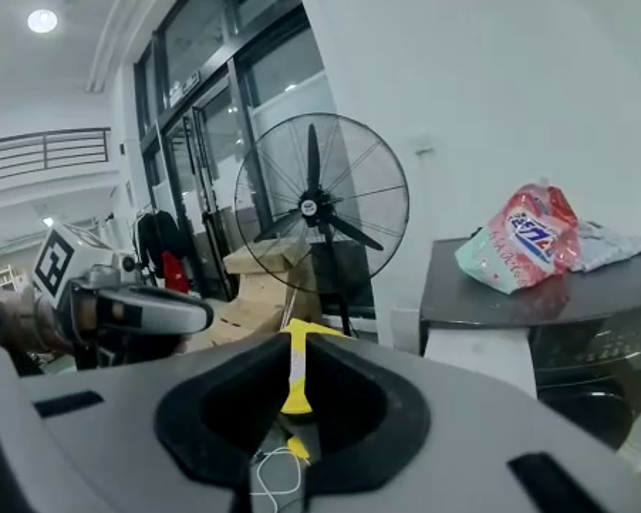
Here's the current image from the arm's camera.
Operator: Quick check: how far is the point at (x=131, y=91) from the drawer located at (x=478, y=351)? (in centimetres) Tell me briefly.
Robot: The distance separating the point at (x=131, y=91) and the drawer located at (x=478, y=351) is roughly 511.0 centimetres.
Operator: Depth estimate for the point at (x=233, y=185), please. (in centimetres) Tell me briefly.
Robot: The estimated depth of the point at (x=233, y=185) from the camera is 193.4 centimetres.
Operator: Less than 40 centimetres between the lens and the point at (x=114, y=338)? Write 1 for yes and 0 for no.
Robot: 1
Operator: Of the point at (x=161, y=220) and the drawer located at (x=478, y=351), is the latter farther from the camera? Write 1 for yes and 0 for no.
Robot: 0
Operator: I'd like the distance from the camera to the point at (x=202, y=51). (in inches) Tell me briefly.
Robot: Measured from the camera, the point at (x=202, y=51) is 62.5 inches away.
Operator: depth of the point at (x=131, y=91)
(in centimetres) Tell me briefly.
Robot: In this image, the depth of the point at (x=131, y=91) is roughly 228.2 centimetres.
